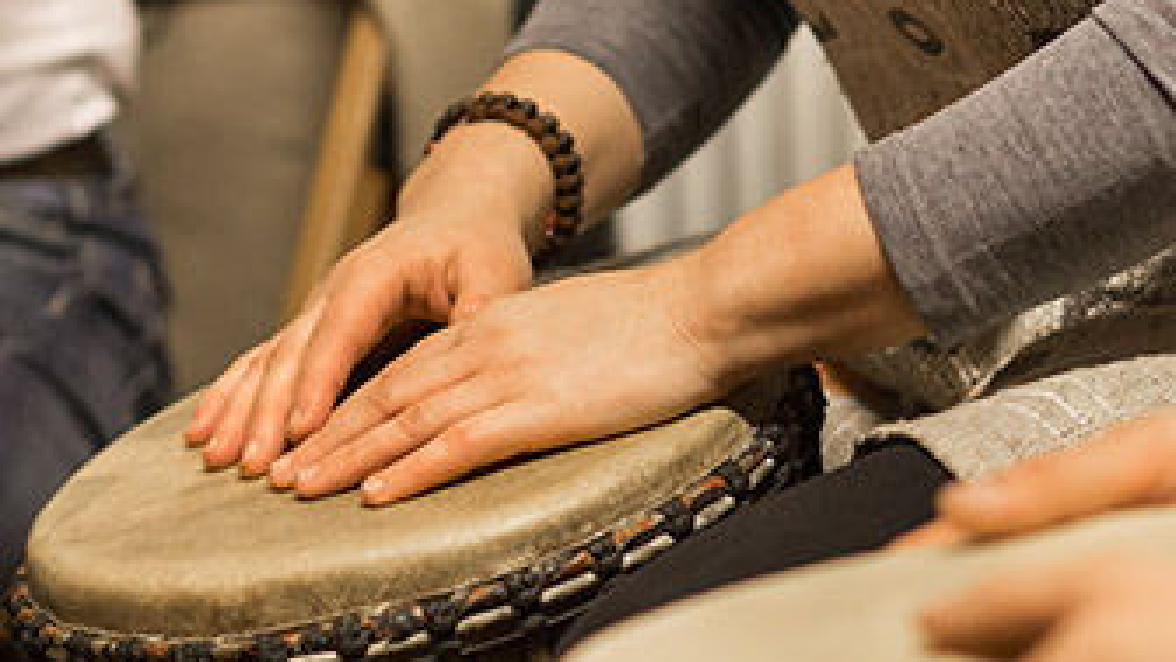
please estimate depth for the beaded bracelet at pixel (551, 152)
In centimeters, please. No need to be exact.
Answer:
118 cm
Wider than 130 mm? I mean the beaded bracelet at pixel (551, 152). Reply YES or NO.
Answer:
NO
